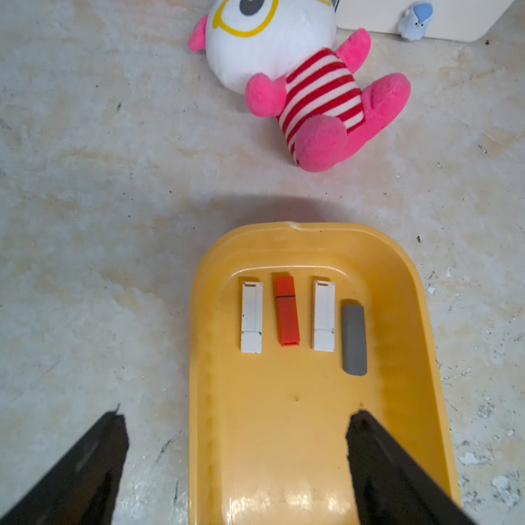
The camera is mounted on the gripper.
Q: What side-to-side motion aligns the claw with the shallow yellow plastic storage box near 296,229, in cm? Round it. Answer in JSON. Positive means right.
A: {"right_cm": 4}
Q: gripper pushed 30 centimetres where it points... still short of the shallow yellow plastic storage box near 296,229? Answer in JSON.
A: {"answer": false}
